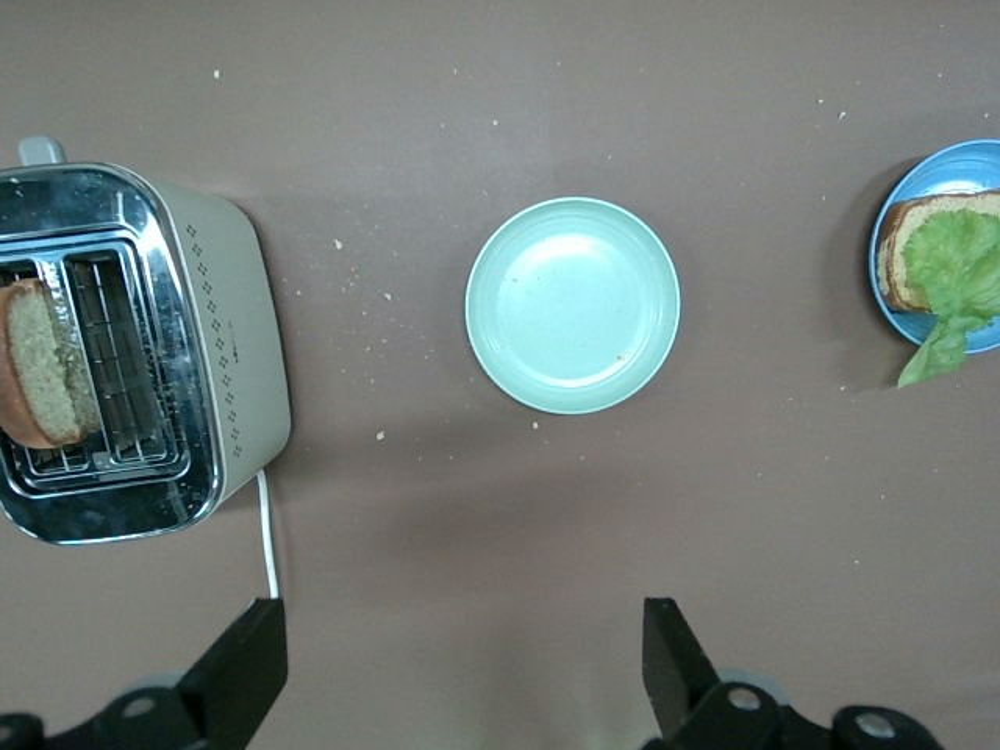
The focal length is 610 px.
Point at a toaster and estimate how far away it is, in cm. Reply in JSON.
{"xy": [150, 264], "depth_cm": 37.9}
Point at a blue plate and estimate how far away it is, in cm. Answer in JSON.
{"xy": [574, 289], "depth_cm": 57.0}
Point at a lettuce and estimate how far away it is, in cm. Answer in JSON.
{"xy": [953, 253], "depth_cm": 54.1}
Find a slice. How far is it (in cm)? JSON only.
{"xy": [47, 397], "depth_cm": 36.5}
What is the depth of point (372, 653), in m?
0.629
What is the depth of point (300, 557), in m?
0.607
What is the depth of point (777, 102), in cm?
55.6
